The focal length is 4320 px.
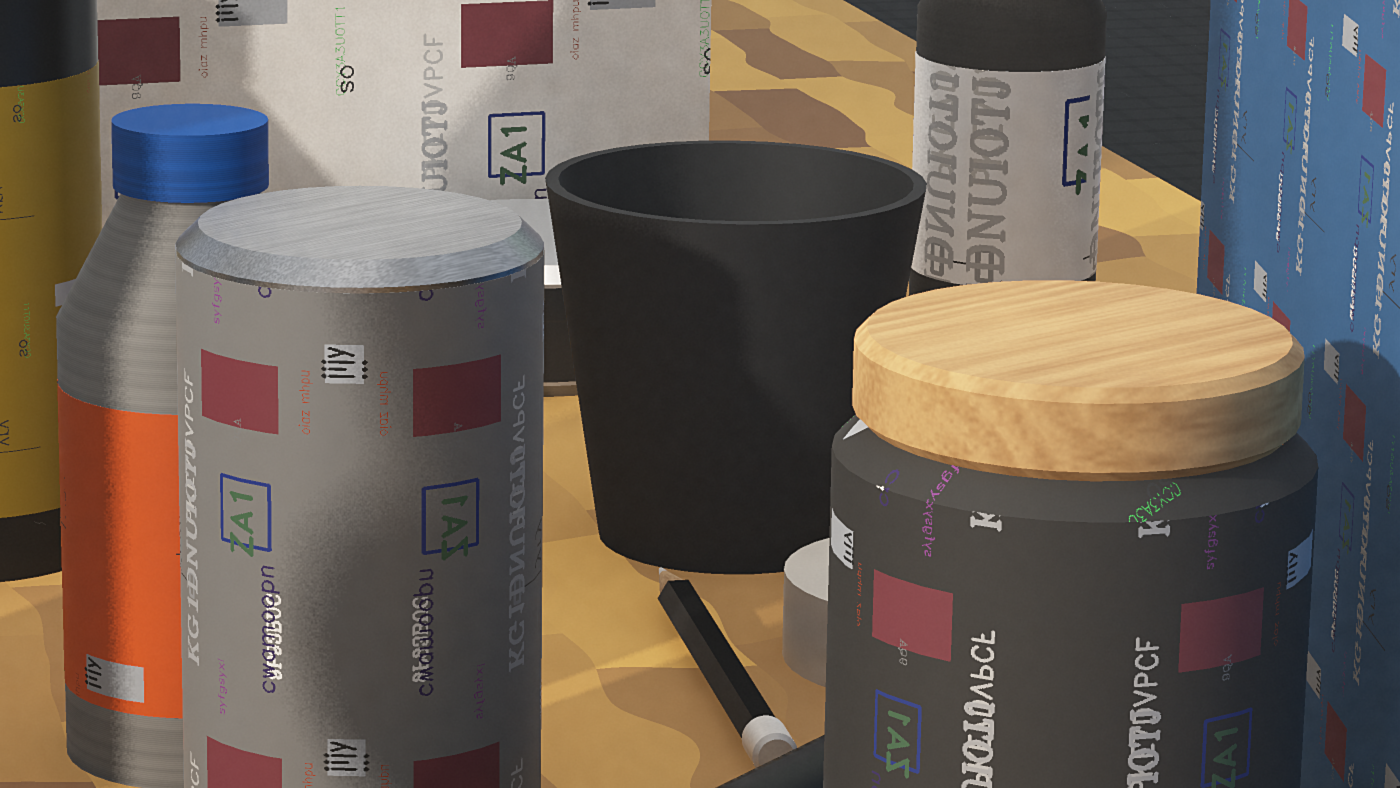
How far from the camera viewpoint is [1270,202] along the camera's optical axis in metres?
0.802

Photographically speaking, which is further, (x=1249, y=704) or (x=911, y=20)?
(x=911, y=20)

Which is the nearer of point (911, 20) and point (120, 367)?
point (120, 367)

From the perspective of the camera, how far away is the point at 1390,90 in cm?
71.3

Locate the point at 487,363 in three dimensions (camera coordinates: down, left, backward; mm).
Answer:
(-5, 37, -758)

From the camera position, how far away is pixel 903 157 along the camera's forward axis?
4.614ft

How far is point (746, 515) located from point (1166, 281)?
312 mm

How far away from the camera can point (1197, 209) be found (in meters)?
1.340

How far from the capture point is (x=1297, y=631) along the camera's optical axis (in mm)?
690

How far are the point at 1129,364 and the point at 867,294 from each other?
289mm

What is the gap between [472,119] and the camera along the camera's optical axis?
3.880ft

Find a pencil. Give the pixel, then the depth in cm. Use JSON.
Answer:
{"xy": [724, 671], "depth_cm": 88.6}

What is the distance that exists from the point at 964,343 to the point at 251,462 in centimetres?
14.2

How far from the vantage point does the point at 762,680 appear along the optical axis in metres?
0.907

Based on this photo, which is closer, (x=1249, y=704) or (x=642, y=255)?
(x=1249, y=704)

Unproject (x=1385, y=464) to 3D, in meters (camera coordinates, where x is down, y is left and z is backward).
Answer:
(0.012, -0.114, -0.718)

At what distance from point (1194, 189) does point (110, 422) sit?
3736 millimetres

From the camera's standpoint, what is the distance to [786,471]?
0.968 metres
